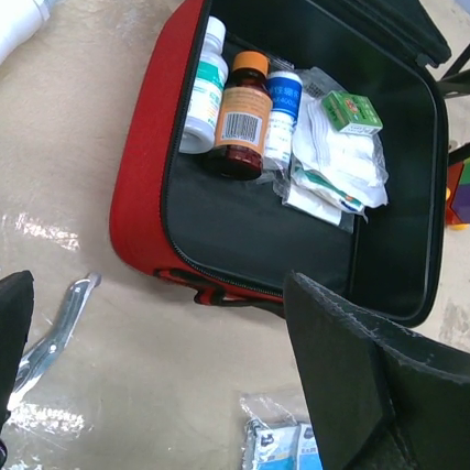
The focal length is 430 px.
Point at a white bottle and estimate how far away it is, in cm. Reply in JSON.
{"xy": [211, 74], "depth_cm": 30.3}
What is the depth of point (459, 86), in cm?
45.8
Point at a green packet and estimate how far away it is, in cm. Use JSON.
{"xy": [351, 112], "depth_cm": 36.5}
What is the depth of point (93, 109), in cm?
31.3
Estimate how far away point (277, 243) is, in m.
0.371
